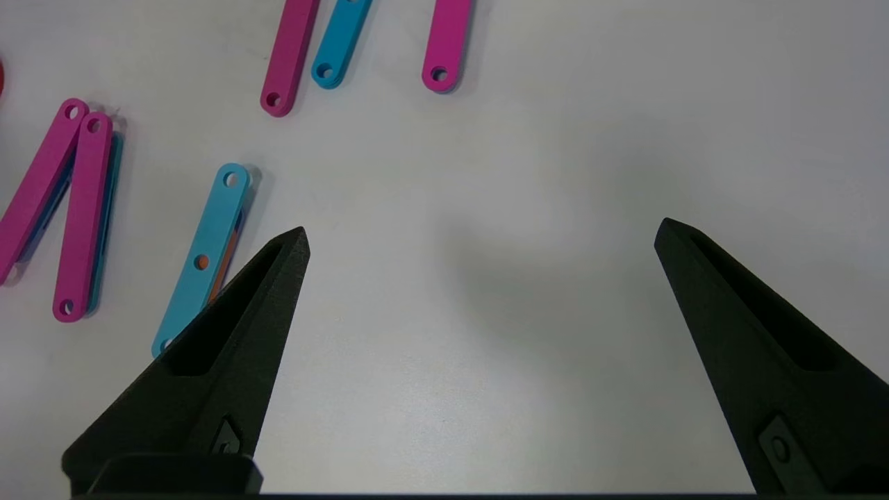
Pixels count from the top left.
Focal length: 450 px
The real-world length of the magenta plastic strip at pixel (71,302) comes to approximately 0.128 meters.
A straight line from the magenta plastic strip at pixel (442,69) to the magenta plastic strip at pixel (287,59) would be 0.095 meters long.
